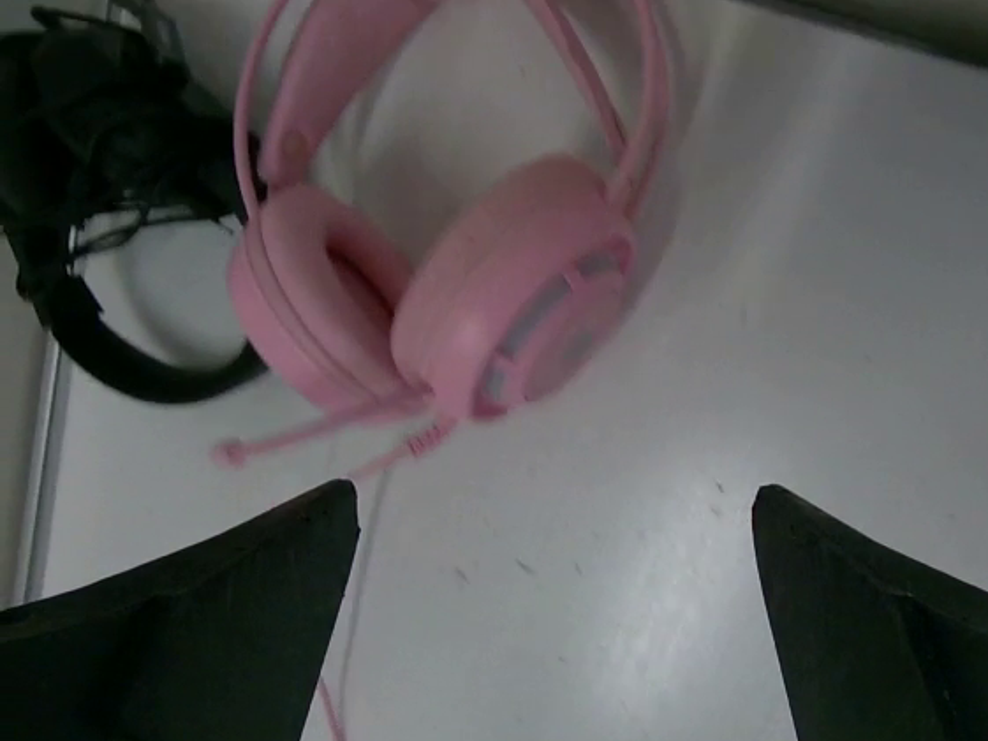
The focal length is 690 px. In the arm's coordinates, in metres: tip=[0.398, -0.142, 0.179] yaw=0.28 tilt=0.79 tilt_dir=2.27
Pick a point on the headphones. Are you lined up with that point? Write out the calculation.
Headphones: at (103, 134)
Going straight down, the gripper lands at: (712, 397)
Gap right in the image ≈ -0.270 m
Gap up in the image ≈ 0.117 m
Image right, in the arm's axes = (cos(yaw), sin(yaw)) = (cos(0.28), sin(0.28)) = (0.961, 0.276)
Image up, in the arm's axes = (-sin(yaw), cos(yaw)) = (-0.276, 0.961)
Move = gap right × image right + gap up × image up = -0.270 × (0.961, 0.276) + 0.117 × (-0.276, 0.961) = (-0.292, 0.038) m
Target = tip + move = (0.398, -0.142) + (-0.292, 0.038) = (0.106, -0.104) m
Length of the move = √((-0.292)² + 0.038²) = 0.294 m
Lined up (within 0.02 m)? 0.294 ≥ 0.02, so no
